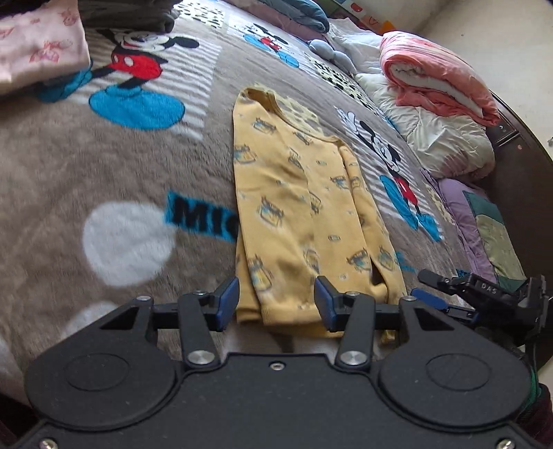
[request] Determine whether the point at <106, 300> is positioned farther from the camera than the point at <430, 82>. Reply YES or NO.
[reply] NO.
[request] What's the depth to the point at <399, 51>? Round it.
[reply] Approx. 79 centimetres.
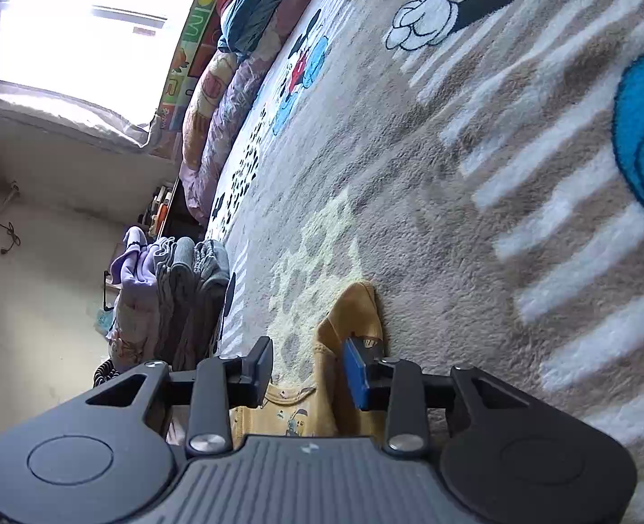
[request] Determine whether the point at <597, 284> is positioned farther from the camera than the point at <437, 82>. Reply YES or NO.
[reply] NO.
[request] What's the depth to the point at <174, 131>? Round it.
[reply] Approx. 159 centimetres.
